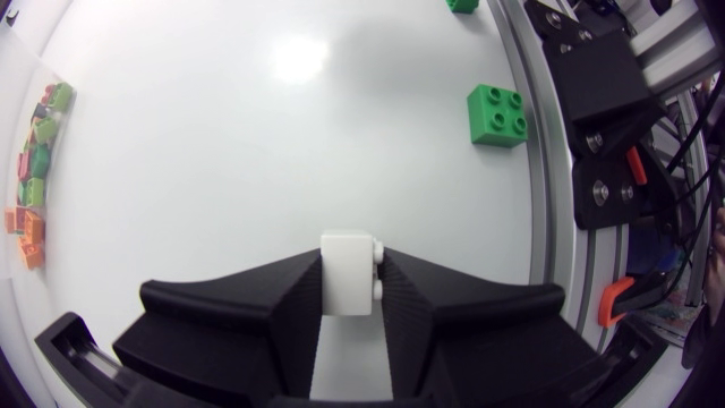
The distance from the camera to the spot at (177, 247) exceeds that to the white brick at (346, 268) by four centimetres.
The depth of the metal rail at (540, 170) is thirteen centimetres.
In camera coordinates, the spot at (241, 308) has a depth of four centimetres.
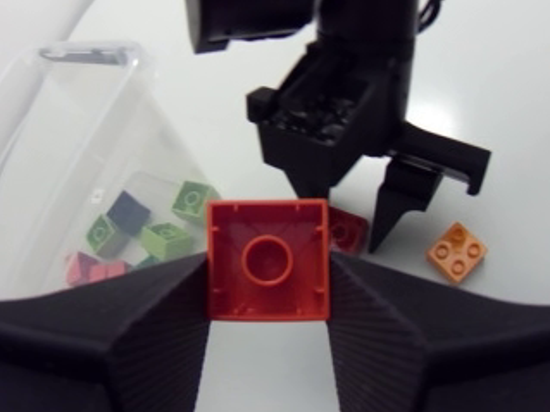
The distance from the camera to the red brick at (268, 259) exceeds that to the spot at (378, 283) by three centimetres.
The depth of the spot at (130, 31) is fifty-three centimetres.
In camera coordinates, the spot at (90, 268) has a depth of twenty-one centimetres.
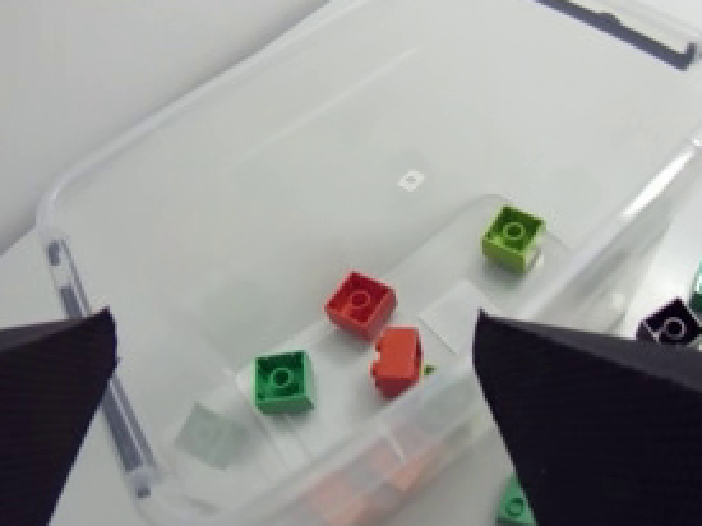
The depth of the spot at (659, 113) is twenty-five centimetres.
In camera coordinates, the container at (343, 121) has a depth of thirty-one centimetres.
